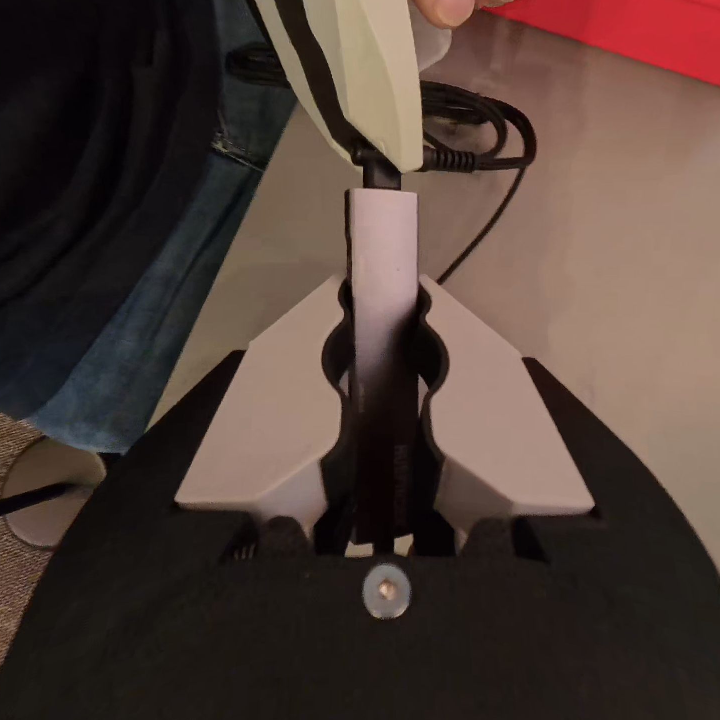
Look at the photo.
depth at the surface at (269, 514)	0.068 metres.
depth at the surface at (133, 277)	0.284 metres.
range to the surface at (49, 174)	0.228 metres.
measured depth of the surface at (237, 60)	0.254 metres.
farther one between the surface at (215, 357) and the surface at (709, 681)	The surface at (215, 357).
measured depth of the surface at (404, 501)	0.127 metres.
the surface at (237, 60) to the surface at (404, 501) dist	0.292 metres.
